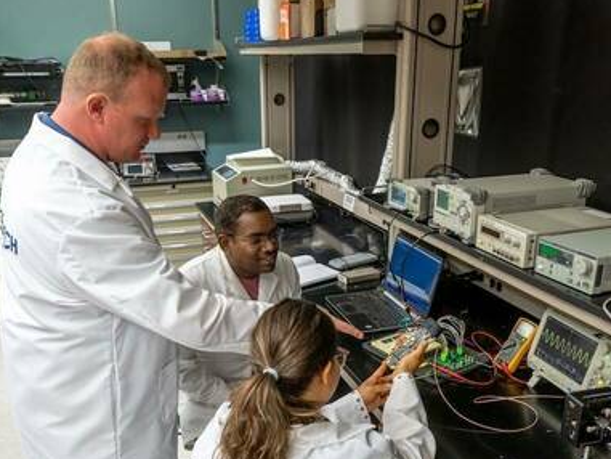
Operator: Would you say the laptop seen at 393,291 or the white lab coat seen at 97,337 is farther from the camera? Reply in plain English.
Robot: The laptop sits farther back.
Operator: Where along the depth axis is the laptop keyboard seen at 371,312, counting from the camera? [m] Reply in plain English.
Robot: Looks like 2.17 m.
